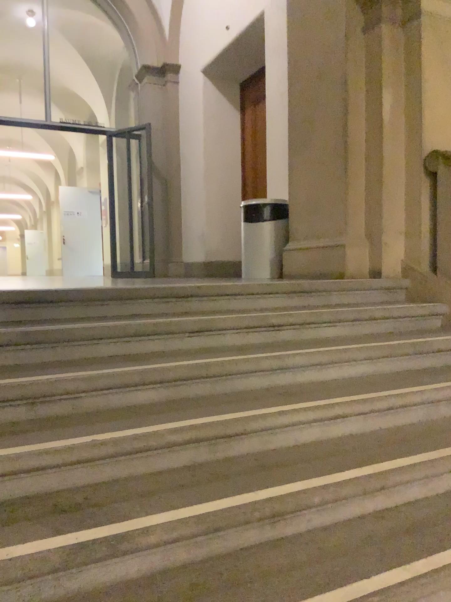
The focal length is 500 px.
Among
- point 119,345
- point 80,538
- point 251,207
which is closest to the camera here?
point 80,538

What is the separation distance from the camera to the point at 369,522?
5.54ft

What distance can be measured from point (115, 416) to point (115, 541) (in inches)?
21.9

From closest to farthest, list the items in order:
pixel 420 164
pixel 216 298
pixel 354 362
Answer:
pixel 354 362, pixel 216 298, pixel 420 164

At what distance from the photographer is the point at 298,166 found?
4.00m

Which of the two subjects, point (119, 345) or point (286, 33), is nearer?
point (119, 345)

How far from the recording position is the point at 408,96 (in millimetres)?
3340

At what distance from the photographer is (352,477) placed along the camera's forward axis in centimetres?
170

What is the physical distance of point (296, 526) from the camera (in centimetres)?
163

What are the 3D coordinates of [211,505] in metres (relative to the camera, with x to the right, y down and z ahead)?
(-0.04, 0.63, 1.48)

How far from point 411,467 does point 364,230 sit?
2.00 meters

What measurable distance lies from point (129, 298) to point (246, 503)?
55.0 inches

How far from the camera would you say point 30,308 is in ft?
7.84

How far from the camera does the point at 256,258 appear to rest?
4543 mm

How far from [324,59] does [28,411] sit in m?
3.25

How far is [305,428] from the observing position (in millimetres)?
2006

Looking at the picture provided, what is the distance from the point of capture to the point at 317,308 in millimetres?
2979

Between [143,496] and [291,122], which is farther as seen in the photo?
[291,122]

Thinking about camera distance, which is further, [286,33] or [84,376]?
[286,33]

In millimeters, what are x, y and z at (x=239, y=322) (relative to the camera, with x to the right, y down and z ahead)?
(82, 150, 2695)

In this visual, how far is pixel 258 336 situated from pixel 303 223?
1.68 meters

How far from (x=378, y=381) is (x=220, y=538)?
46.4 inches

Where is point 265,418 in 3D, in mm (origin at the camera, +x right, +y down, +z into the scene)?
(162, 491, 1971)
